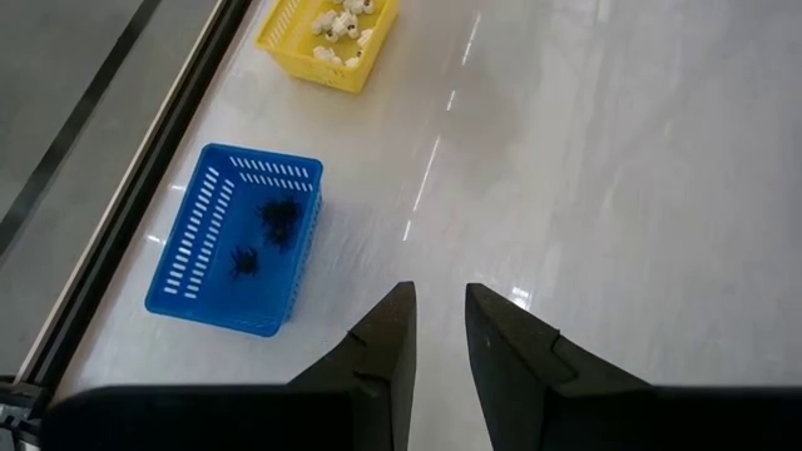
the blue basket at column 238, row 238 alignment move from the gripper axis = 17 cm to the left; 9 cm down
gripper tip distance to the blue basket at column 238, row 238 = 33 cm
